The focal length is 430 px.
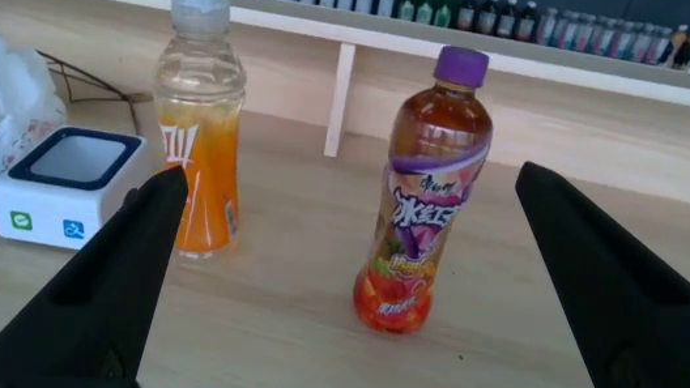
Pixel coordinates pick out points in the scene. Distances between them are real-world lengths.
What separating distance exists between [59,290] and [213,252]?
336 mm

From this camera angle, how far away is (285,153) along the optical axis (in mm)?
598

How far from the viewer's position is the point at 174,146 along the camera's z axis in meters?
0.313

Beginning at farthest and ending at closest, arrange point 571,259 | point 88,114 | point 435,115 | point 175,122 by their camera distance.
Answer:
point 88,114, point 175,122, point 435,115, point 571,259

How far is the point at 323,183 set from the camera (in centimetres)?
53.9

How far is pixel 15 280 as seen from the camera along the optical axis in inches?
13.13

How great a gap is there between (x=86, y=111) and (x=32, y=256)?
34.5 cm

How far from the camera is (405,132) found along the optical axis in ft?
0.847

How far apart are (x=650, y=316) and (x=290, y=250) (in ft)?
1.181

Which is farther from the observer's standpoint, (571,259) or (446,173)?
(446,173)

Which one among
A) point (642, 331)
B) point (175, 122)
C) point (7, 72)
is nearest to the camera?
point (642, 331)

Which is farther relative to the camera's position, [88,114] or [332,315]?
[88,114]

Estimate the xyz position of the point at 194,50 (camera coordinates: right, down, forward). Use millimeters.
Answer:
(-104, -99, 290)

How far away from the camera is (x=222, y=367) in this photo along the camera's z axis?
11.79 inches

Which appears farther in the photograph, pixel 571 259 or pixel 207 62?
pixel 207 62

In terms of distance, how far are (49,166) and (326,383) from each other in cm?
30.5

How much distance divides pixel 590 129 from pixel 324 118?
1.268ft

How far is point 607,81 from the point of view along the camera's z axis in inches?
20.49

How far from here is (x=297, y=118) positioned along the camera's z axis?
2.315 feet

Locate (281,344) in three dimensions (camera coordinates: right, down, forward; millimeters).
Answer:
(-49, 115, 325)

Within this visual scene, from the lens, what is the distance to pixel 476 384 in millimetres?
320

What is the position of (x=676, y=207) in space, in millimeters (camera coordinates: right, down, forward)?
(477, 19, 641)

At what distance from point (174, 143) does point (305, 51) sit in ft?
1.276
